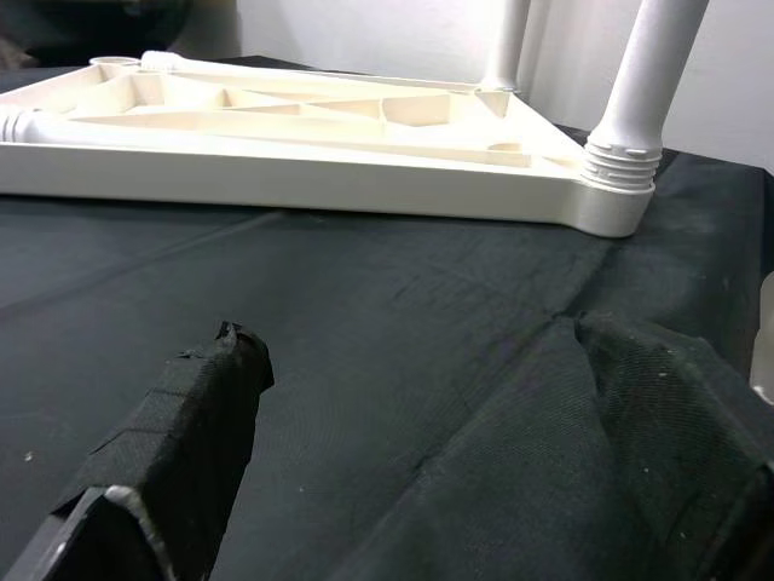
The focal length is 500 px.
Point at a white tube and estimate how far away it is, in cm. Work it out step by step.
Location: (501, 72)
Edges: (492, 41), (522, 46)
Apparent size = sqrt((522 - 492)**2 + (46 - 41)**2) = 30 px
Real size ~ 3.7 cm
Depth = focal length * real size / apparent size = 500 * 3.7 / 30 = 61.7 cm
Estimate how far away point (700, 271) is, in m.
0.312
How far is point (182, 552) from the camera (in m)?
0.067
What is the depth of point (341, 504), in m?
0.155
